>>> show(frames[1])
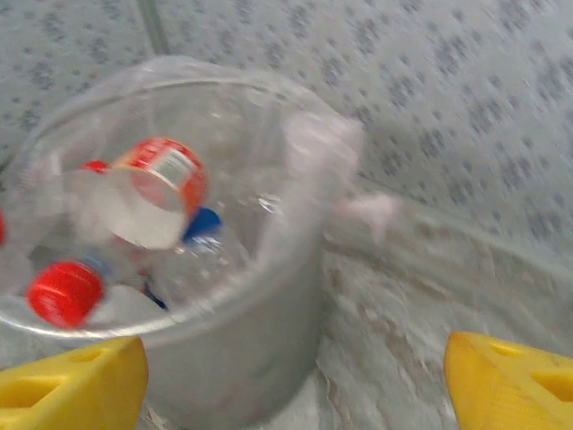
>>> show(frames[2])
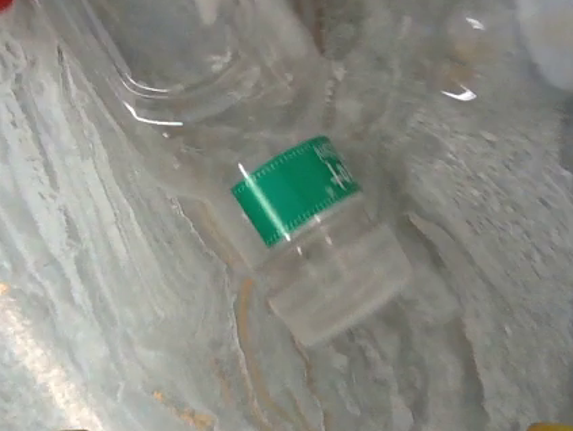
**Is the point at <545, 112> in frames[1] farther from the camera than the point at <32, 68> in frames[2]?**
yes

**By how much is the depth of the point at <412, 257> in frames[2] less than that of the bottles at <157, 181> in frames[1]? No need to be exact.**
2 inches

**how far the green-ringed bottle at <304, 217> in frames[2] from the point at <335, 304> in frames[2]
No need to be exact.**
1 inch

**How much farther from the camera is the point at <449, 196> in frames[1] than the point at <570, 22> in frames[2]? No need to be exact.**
17 inches

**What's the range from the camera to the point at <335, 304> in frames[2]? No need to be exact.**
6 inches

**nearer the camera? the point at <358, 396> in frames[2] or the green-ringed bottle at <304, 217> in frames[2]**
the green-ringed bottle at <304, 217> in frames[2]

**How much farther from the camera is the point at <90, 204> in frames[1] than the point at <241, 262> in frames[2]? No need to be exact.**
3 inches

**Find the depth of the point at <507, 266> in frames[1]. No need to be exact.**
20 inches

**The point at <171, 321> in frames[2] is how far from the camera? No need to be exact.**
7 inches

